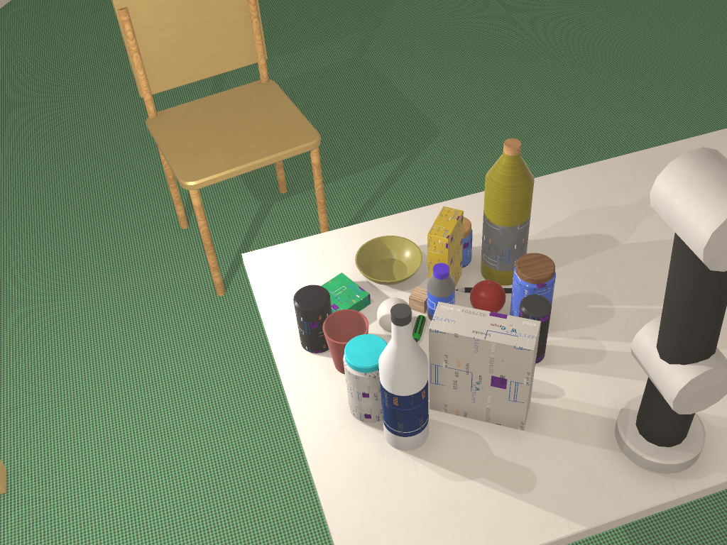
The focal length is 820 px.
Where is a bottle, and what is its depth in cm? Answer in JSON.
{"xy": [404, 384], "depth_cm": 123.4}
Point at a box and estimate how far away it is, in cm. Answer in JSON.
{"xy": [446, 242], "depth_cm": 147.9}
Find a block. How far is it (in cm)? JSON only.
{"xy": [419, 300], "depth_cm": 155.7}
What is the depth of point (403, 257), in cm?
167.9
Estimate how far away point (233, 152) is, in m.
2.39
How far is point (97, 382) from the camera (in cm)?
239.5
